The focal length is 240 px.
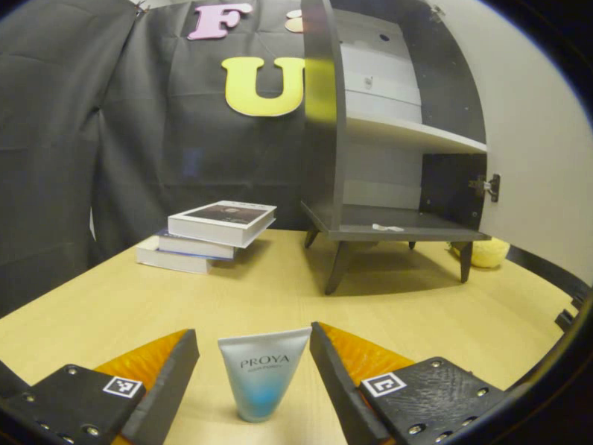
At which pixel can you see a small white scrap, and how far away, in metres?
[385, 228], 0.420 metres

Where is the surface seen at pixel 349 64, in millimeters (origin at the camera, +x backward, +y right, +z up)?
(-600, 204, 569)

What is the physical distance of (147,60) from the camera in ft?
2.092

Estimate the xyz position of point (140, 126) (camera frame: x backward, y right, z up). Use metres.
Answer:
(-0.689, -0.574, 0.420)

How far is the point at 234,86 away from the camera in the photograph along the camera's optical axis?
743 millimetres

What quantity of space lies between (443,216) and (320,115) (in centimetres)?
45.5

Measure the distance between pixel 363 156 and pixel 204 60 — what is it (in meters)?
0.776

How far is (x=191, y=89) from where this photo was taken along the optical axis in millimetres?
720

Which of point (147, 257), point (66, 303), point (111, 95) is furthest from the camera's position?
point (111, 95)

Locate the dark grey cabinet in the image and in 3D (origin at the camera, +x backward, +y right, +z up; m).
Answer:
(372, 123), at (-0.360, 0.137, 0.187)

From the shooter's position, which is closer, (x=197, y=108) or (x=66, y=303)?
(x=66, y=303)

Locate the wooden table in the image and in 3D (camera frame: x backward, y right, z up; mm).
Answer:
(417, 324), at (-339, 218, -196)

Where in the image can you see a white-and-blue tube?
[263, 379]

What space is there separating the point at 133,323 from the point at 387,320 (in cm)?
40.4

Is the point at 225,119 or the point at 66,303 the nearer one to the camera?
the point at 66,303

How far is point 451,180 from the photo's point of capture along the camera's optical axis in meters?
0.543

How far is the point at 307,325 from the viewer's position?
0.340 meters

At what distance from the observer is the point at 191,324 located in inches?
11.75

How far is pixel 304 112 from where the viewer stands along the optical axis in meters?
0.787

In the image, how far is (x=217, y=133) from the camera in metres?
0.762

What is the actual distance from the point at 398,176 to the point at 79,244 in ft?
3.631
